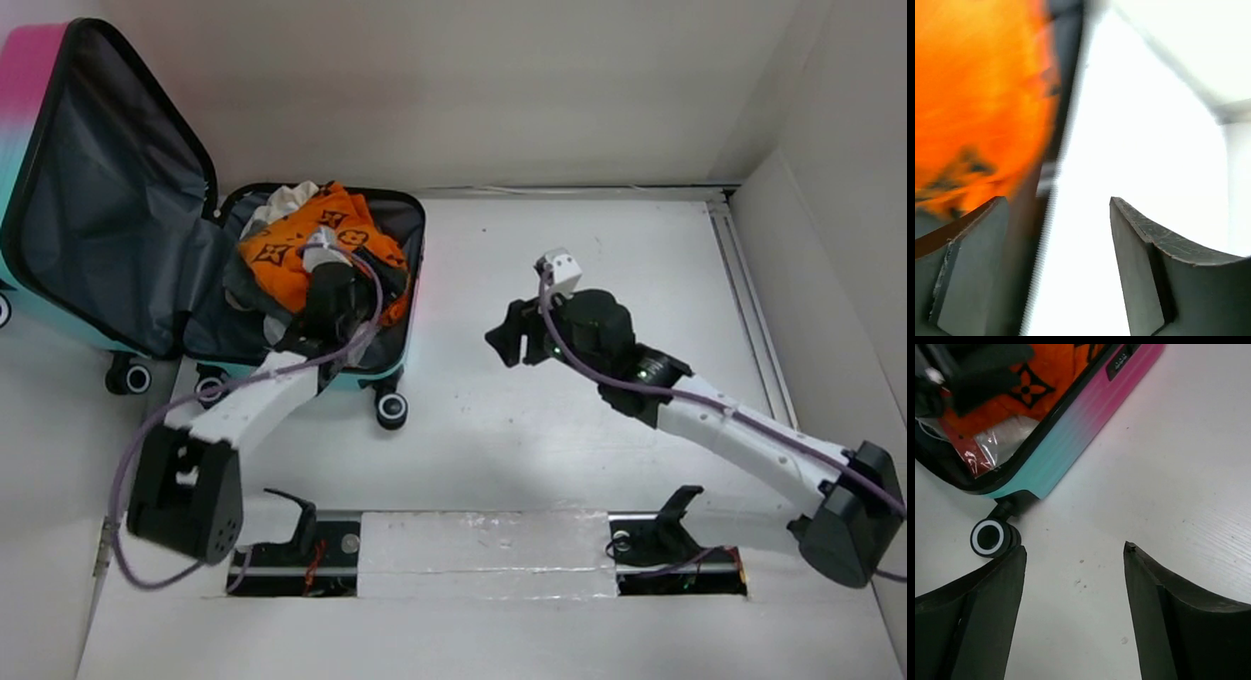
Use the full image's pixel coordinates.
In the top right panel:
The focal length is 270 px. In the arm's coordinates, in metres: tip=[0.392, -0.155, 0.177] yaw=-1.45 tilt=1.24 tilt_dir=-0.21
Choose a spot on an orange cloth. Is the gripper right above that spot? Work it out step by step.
Orange cloth: at (933, 105)
Going straight down, the gripper lands at: (949, 216)
Gap right in the picture ~ -0.066 m
Gap up in the picture ~ 0.038 m
Picture right, in the arm's axes = (cos(yaw), sin(yaw)) = (cos(-1.45), sin(-1.45)) = (0.121, -0.993)
Picture up, in the arm's axes = (-sin(yaw), cos(yaw)) = (0.993, 0.121)
Move = gap right * picture right + gap up * picture up = -0.066 * (0.121, -0.993) + 0.038 * (0.993, 0.121) = (0.030, 0.070) m
Goal = tip + move = (0.392, -0.155) + (0.030, 0.070) = (0.422, -0.085) m
Distance to move = sqrt(0.030**2 + 0.070**2) = 0.076 m
Lined up (within 0.02 m)? 0.076 >= 0.02, so no
